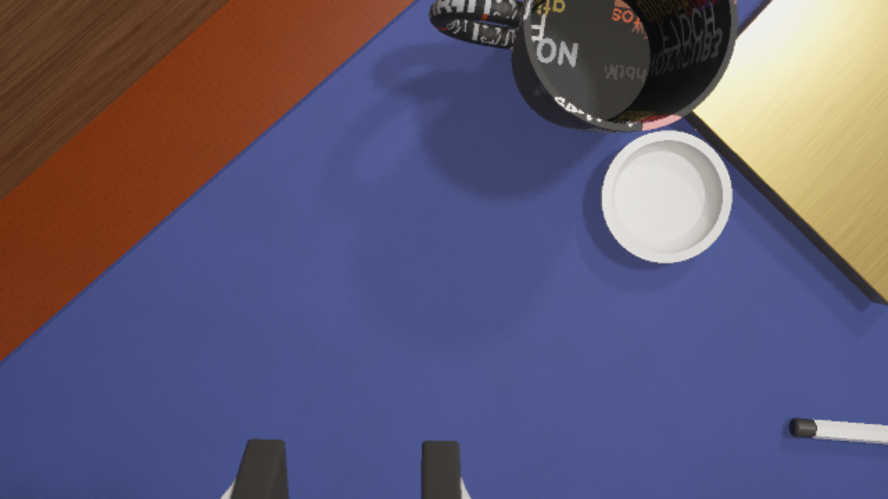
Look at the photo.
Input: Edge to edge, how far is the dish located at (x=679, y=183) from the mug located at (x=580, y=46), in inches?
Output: 0.4 in
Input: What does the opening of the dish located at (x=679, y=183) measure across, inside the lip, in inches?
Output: 2.1 in
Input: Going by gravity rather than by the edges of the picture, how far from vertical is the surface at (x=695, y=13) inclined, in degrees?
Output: 4°
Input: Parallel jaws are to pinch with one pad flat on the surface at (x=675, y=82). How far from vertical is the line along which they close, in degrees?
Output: 85°
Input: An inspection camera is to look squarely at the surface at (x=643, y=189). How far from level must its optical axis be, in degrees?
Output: 90°
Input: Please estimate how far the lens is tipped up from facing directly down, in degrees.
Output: 5°
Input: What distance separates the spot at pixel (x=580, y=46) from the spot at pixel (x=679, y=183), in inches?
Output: 3.2 in
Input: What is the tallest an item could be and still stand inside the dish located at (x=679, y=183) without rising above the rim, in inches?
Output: 0.4 in
